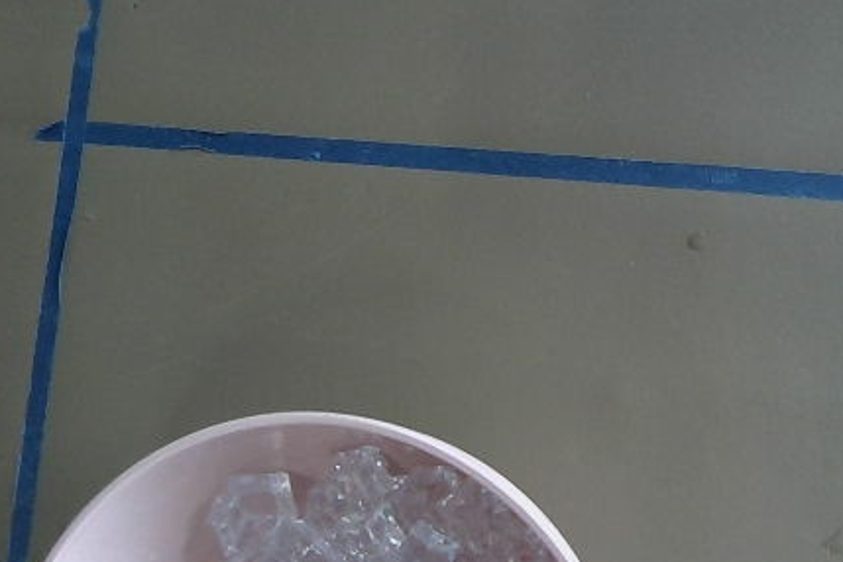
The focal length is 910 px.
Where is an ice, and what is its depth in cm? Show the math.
Position in the image: (252, 502)
Edge pixels: (219, 537), (286, 476)
Size in pixels = √((286 − 219)² + (537 − 476)²) = 91 px
Real size ≈ 3.3 cm
Distance = focal length × real size ÷ size in pixels = 910 × 3.3 ÷ 91 = 33.0 cm
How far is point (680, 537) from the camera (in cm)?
35.1
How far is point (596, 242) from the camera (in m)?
0.364
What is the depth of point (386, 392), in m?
0.373
